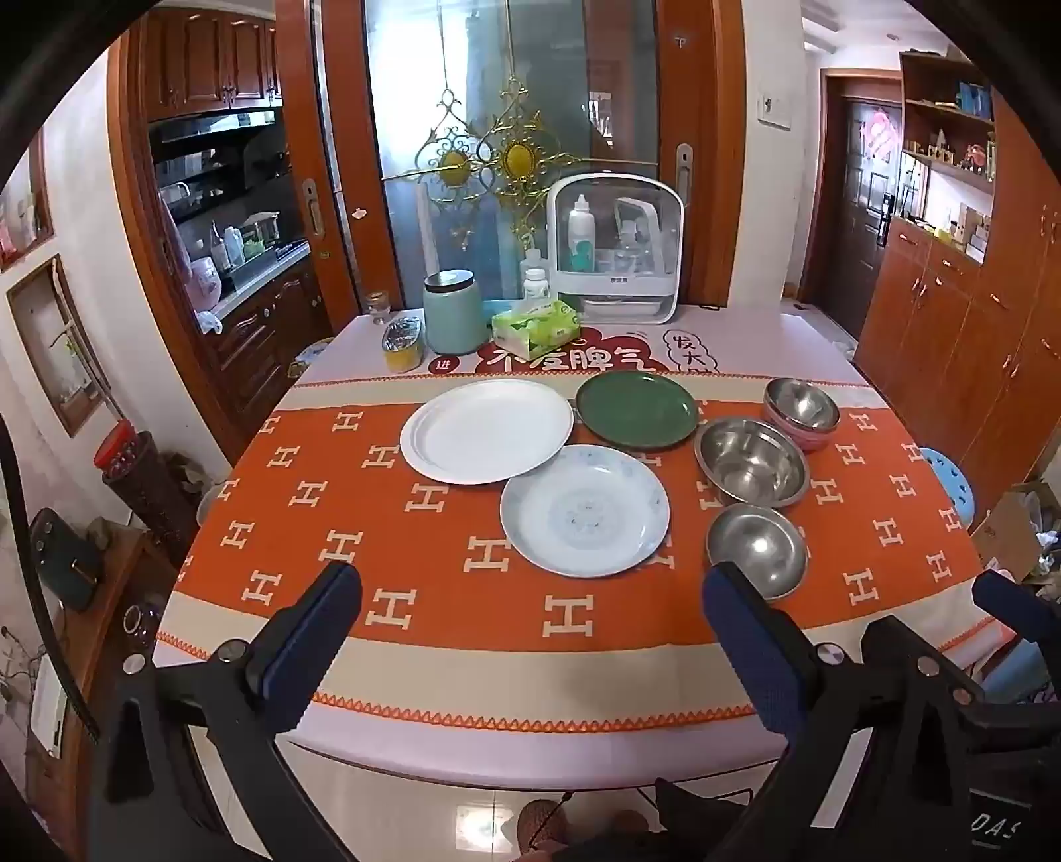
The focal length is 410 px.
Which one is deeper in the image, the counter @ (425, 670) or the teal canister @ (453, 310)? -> the teal canister
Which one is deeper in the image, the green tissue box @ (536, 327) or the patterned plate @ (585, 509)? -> the green tissue box
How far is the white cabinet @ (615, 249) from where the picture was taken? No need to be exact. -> roughly 70 centimetres
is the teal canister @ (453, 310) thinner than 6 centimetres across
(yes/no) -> no
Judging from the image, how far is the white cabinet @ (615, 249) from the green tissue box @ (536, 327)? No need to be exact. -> roughly 24 centimetres
